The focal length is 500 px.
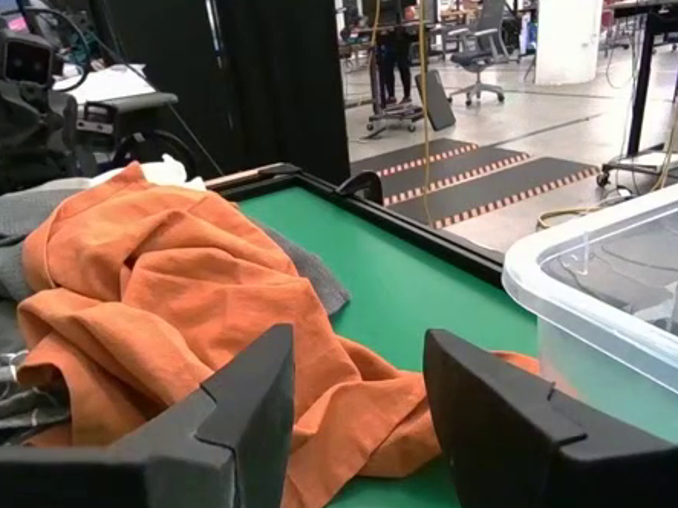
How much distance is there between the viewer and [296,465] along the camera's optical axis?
27.7 centimetres

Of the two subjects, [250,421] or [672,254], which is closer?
[250,421]

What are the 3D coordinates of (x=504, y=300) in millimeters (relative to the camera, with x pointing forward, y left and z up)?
(418, -135, -38)

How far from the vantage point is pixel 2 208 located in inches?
14.94

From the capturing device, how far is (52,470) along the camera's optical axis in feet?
0.113

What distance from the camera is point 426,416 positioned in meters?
0.298

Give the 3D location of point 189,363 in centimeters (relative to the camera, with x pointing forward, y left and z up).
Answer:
(24.7, 7.6, -5.5)

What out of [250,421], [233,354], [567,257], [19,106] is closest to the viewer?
[250,421]

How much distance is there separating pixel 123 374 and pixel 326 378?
0.394 ft

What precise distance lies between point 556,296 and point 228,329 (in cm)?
20.8

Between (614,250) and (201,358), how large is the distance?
22.9 centimetres

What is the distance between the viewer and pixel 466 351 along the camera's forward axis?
0.302ft

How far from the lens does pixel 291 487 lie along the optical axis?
26.8 centimetres

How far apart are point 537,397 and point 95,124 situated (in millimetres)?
610

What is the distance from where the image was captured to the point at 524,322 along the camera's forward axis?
38.6cm

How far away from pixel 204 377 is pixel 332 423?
86 mm

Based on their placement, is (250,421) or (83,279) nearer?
(250,421)

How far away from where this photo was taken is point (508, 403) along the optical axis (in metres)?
0.071

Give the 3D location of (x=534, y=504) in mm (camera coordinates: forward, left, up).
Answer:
(64, -25, -32)

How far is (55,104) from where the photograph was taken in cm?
51.3

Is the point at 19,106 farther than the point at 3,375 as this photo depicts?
Yes

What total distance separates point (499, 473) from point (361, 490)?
21.4cm

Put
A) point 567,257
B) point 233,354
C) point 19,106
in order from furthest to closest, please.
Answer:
point 19,106 > point 233,354 > point 567,257
